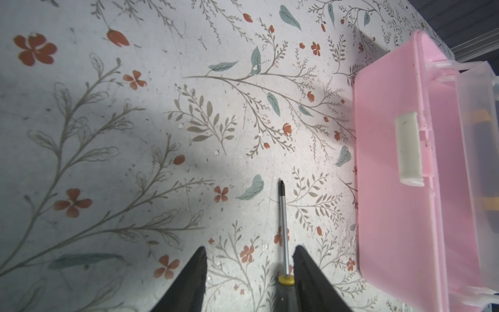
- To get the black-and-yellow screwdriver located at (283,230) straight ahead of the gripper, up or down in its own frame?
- down
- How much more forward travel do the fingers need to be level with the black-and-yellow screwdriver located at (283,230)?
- 4.9 cm
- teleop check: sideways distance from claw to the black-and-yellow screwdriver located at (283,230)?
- 3.1 cm right
